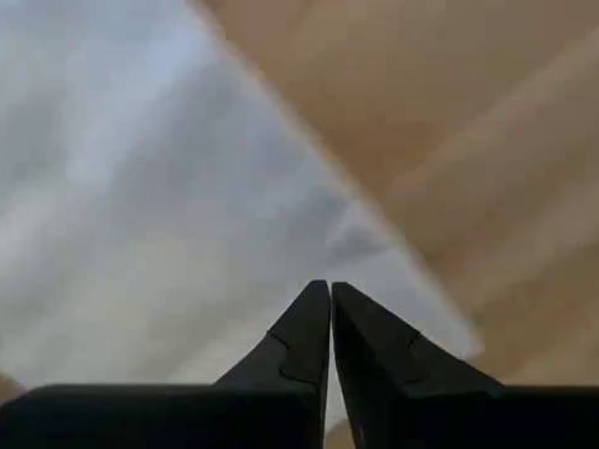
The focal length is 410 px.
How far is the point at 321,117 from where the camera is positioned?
4.52 inches

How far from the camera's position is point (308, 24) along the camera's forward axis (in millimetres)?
106

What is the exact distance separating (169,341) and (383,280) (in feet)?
0.240

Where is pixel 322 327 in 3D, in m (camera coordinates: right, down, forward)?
(0.004, 0.019, 0.075)

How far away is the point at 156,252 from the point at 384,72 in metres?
0.085

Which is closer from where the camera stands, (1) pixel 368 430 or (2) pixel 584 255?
(1) pixel 368 430

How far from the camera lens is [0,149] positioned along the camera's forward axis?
0.108 meters

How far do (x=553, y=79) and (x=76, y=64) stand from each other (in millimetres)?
130

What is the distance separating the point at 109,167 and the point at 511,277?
0.130 m

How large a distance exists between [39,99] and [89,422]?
102mm

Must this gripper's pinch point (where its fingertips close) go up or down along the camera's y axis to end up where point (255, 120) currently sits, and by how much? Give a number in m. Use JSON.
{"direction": "up", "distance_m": 0.049}

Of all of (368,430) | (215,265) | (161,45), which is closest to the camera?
(368,430)

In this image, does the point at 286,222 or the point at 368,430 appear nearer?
the point at 368,430

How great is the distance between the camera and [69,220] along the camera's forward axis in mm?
116

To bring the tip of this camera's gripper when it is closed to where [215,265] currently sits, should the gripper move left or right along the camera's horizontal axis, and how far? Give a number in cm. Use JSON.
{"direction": "left", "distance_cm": 3.4}

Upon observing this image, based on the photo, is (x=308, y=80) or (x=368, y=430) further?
(x=308, y=80)

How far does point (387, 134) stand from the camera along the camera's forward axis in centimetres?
11.7

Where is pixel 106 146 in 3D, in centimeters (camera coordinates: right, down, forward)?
(-5.4, -2.2, 11.2)

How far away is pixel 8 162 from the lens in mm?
110

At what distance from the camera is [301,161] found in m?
0.117

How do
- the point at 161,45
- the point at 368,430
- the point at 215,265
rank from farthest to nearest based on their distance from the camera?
the point at 215,265, the point at 161,45, the point at 368,430

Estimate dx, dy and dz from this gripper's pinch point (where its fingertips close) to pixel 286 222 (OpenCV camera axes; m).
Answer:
(-0.011, -0.021, 0.014)

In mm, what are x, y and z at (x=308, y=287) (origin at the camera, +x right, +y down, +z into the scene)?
(2, 15, 98)

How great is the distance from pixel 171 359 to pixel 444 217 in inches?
3.95

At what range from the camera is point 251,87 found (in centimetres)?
10.9

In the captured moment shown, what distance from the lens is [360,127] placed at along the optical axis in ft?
0.381

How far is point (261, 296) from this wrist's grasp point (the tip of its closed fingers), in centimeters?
2.9
